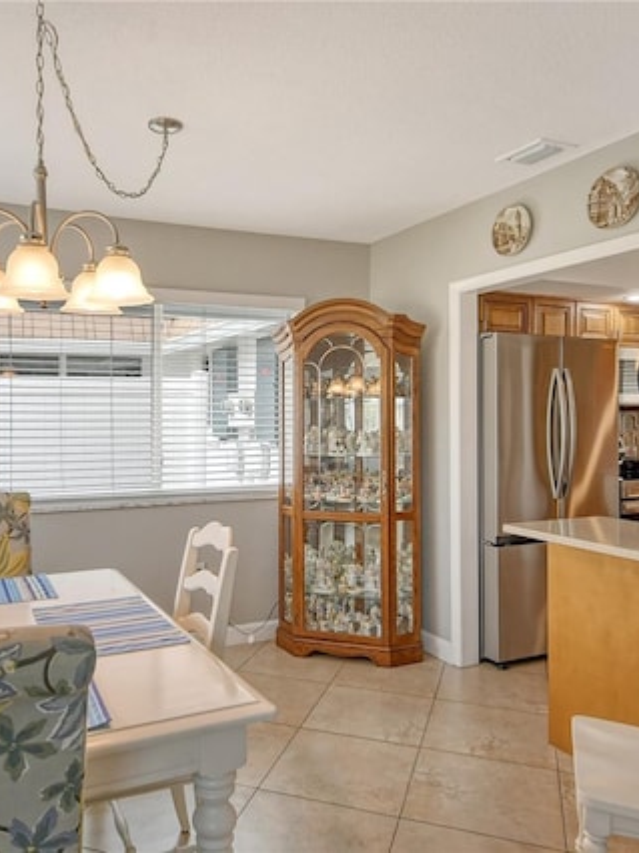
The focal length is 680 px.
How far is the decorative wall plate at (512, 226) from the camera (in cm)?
329.9
